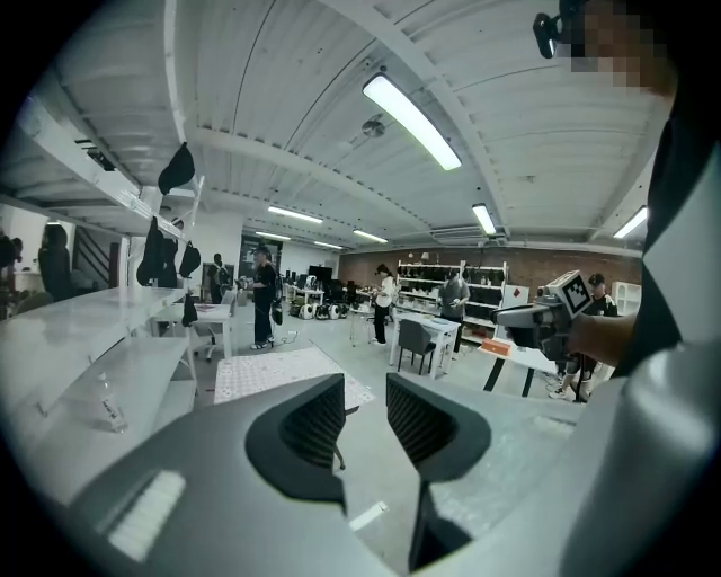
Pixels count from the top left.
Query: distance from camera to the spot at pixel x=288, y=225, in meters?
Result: 4.67
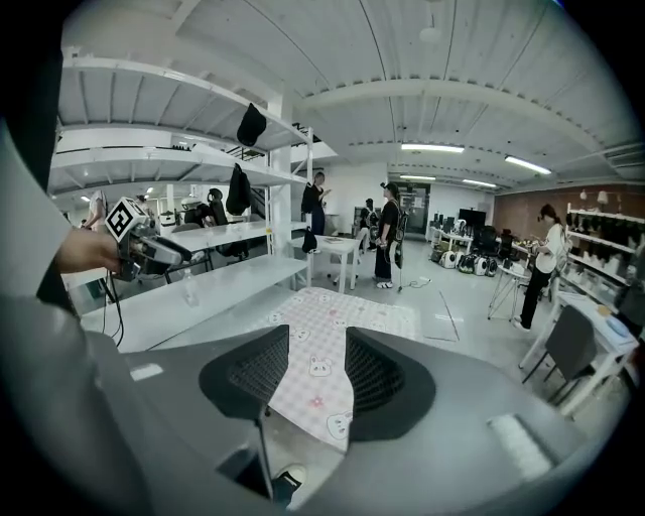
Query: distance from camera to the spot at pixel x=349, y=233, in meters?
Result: 4.67
